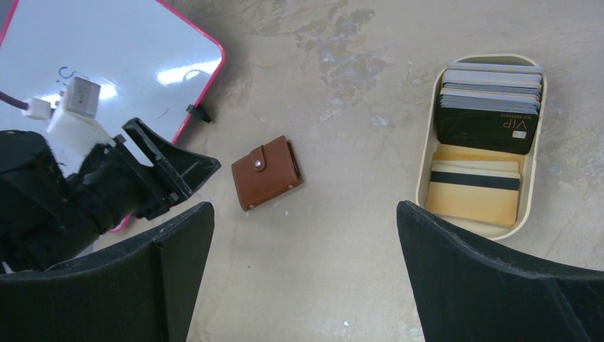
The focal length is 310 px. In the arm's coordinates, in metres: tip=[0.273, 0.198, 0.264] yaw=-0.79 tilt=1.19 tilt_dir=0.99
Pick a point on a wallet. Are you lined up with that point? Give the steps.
Wallet: at (267, 176)
Where the gripper would land if lowered straight down: (407, 234)
Gap right in the image ≈ -0.188 m
Gap up in the image ≈ 0.088 m
Image right, in the arm's axes = (cos(yaw), sin(yaw)) = (cos(-0.79), sin(-0.79)) = (0.704, -0.710)
Image up, in the arm's axes = (-sin(yaw), cos(yaw)) = (0.710, 0.704)
Move = gap right × image right + gap up × image up = -0.188 × (0.704, -0.710) + 0.088 × (0.710, 0.704) = (-0.070, 0.195) m
Target = tip + move = (0.273, 0.198) + (-0.070, 0.195) = (0.203, 0.393) m
Length of the move = √((-0.070)² + 0.195²) = 0.207 m
Lined up (within 0.02 m)? 0.207 ≥ 0.02, so no
